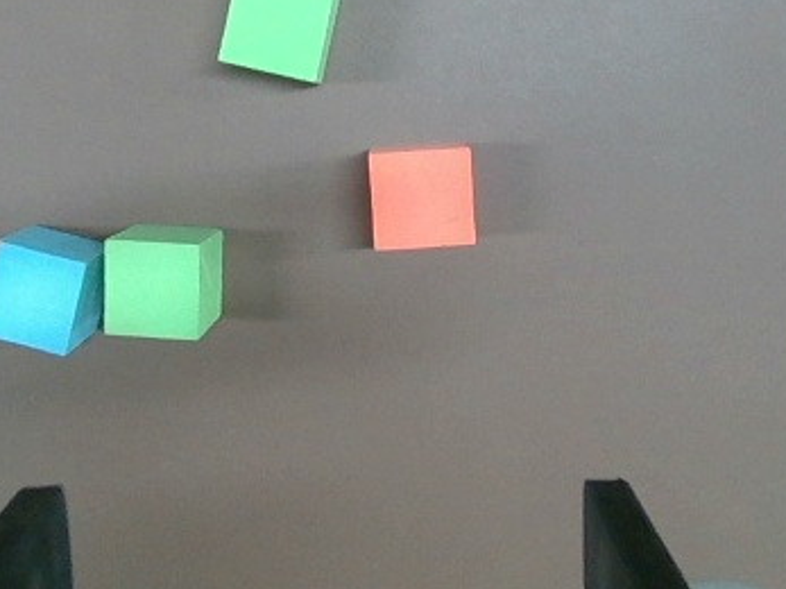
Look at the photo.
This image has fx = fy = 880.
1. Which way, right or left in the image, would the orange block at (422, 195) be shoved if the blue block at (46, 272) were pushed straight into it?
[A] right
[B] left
A
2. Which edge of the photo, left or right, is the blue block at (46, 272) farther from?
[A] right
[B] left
A
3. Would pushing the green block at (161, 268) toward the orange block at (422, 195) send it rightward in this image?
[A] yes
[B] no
A
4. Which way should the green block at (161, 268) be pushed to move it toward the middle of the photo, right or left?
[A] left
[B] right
B
